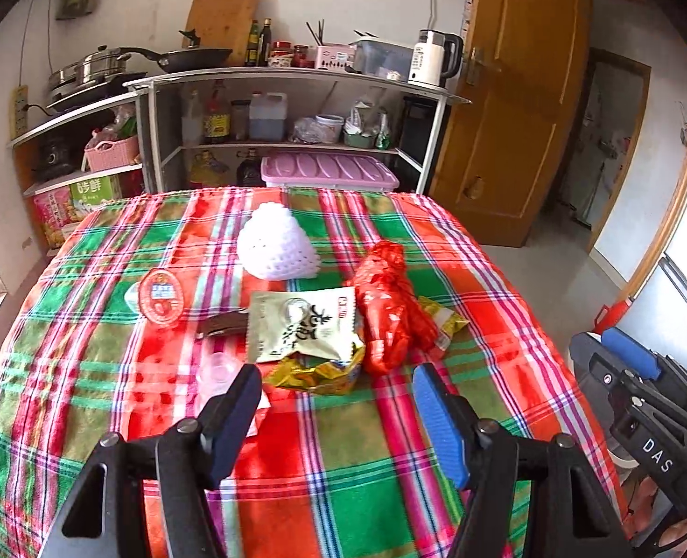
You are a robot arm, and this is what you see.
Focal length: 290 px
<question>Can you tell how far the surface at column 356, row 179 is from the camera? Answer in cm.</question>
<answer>103.6</answer>
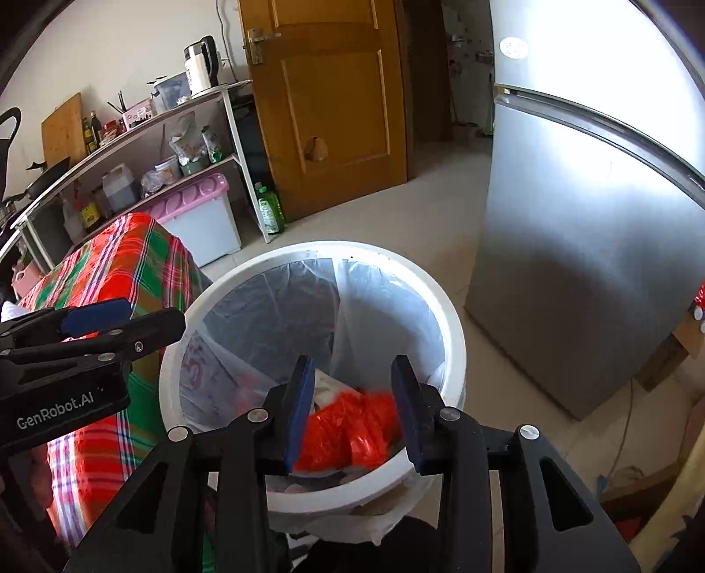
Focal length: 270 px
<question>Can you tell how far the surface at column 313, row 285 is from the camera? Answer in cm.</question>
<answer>29.6</answer>
